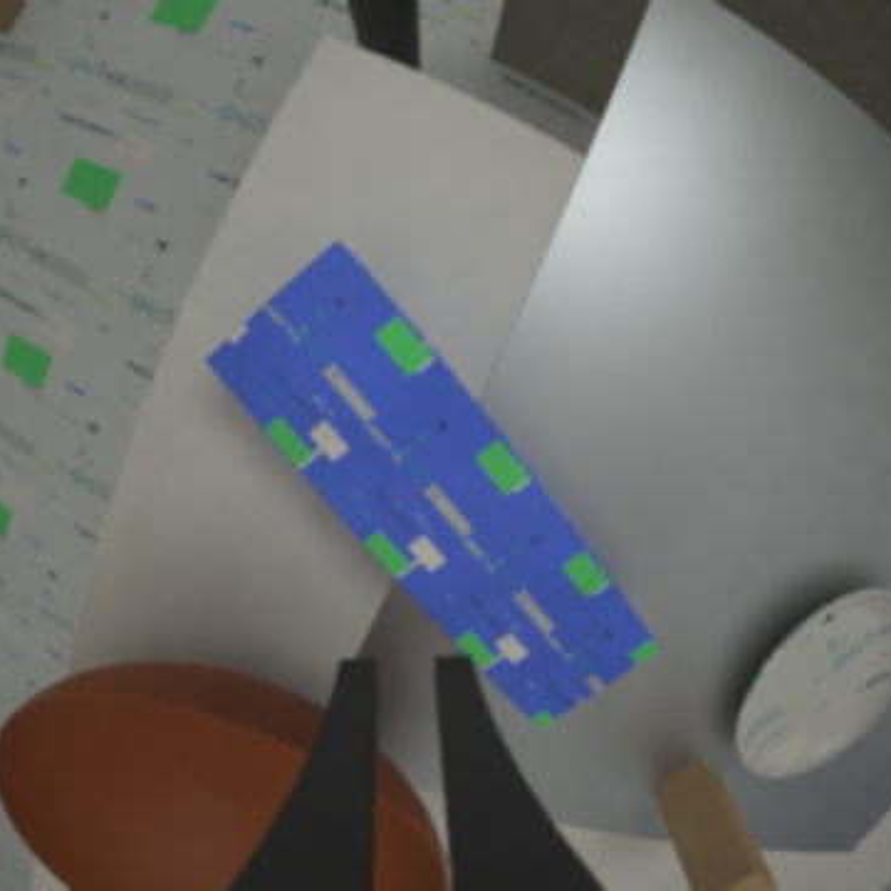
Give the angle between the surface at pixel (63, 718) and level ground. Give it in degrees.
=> 55°
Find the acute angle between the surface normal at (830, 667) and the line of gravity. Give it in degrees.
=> 0°
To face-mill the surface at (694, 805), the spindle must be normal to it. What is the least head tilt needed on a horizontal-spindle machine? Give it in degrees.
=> 0°
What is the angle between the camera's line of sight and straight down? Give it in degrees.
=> 14°
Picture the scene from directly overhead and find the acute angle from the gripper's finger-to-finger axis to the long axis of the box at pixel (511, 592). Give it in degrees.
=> 52°
